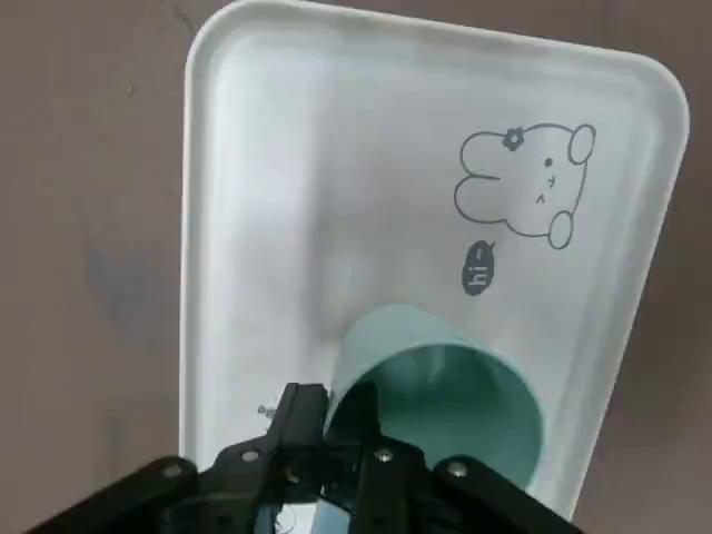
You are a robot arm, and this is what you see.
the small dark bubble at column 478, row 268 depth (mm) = 215
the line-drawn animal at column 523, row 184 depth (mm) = 205
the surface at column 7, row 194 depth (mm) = 194
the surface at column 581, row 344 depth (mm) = 228
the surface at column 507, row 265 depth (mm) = 215
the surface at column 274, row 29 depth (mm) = 179
